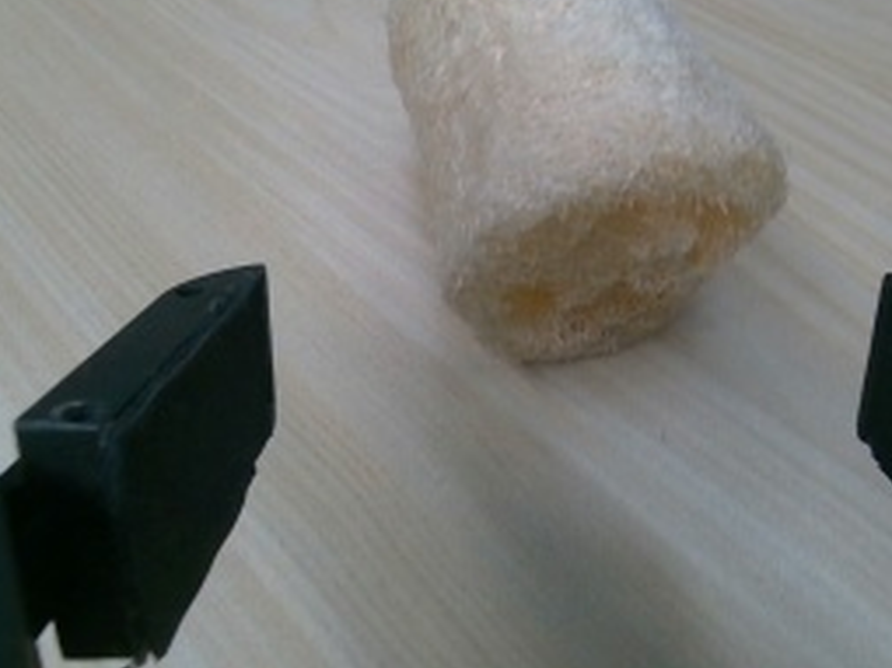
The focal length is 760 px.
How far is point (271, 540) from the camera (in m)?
0.145
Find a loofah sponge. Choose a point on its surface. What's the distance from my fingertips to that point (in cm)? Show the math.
Where the fingertips would meet: pixel (552, 295), depth ≈ 11.2 cm
Loofah sponge: pixel (575, 183), depth ≈ 11.5 cm
Ahead = object depth - fingertip depth = 11.5 - 11.2 = 0.3 cm
Right of the fingertips ≈ 0.4 cm
Down from the fingertips ≈ -1.7 cm
Total distance = √(ahead² + right² + down²) = √(0.3² + 0.4² + (-1.7)²) = 1.8 cm
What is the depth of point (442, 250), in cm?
13.1
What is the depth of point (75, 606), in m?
0.064
